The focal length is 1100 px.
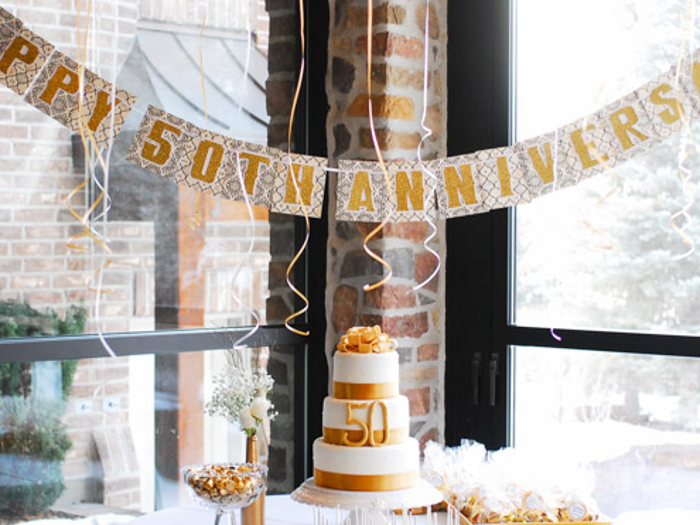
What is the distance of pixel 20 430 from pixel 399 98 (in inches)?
55.2

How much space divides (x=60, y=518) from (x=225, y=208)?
3.29 feet

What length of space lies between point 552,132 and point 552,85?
47 cm

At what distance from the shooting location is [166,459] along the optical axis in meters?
3.21

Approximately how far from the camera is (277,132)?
3445 millimetres

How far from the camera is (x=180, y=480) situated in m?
3.22

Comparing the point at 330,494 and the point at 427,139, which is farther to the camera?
the point at 427,139

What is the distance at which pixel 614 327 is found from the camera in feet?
9.96

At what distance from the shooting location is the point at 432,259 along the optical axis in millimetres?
3303

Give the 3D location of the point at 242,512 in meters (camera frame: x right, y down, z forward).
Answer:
(-0.24, 0.55, 2.42)

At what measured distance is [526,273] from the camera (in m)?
3.22

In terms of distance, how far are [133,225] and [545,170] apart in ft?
3.85

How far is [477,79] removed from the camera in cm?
329

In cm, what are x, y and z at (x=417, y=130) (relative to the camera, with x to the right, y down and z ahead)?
(20, -39, 326)

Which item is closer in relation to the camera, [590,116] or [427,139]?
[590,116]

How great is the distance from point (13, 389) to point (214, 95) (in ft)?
3.46

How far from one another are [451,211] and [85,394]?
1.12 m

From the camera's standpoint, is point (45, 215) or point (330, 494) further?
point (45, 215)

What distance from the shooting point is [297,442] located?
3.51 meters

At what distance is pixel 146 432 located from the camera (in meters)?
3.16

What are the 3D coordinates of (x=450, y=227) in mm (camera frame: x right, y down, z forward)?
(305, -107, 3341)
